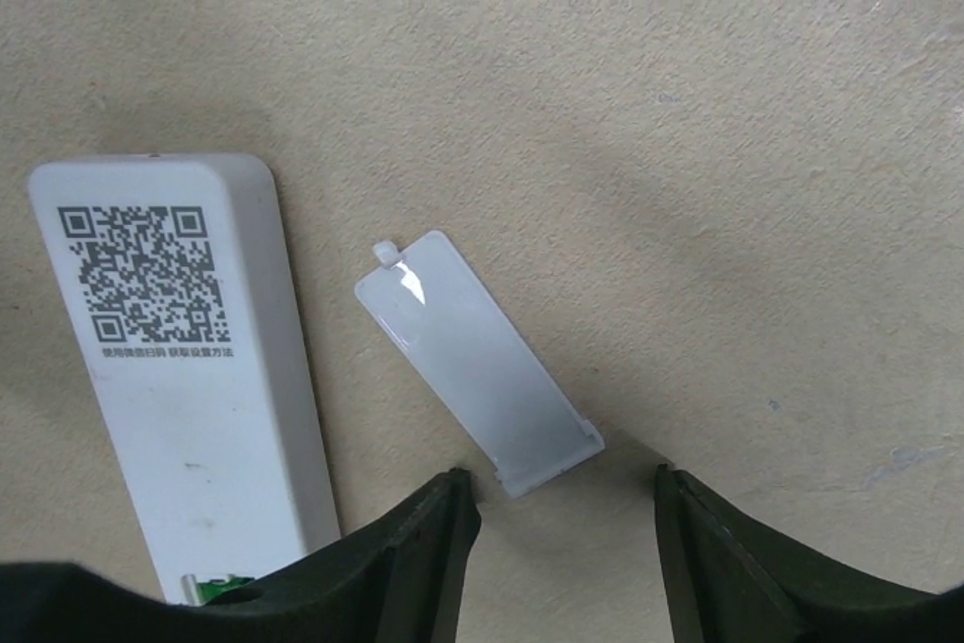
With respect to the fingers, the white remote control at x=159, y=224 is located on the left.
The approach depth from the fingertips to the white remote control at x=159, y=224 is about eight millimetres.
